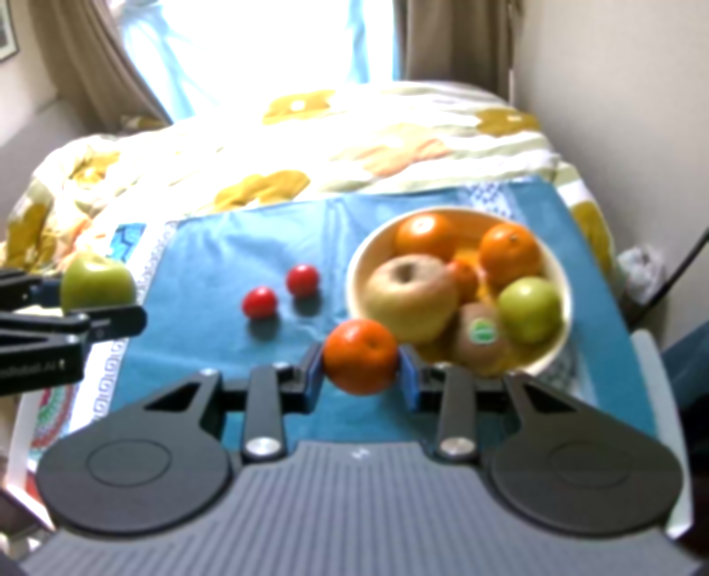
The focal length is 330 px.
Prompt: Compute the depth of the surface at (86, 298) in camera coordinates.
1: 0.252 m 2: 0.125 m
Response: 2

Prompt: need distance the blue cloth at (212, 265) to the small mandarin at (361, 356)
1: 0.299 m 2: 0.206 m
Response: 1

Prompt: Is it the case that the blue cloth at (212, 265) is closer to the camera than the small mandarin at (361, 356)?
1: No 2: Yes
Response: 1

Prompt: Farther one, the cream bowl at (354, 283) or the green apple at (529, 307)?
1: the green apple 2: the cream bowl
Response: 2

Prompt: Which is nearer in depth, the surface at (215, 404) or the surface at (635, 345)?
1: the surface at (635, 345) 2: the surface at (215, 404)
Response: 2

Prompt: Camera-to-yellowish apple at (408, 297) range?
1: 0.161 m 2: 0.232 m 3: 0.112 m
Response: 2

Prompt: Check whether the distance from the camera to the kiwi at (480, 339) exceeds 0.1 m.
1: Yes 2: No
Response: 1

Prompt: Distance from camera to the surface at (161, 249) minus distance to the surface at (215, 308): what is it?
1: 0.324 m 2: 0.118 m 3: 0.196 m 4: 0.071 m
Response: 4

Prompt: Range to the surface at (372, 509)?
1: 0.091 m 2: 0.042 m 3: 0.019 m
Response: 2

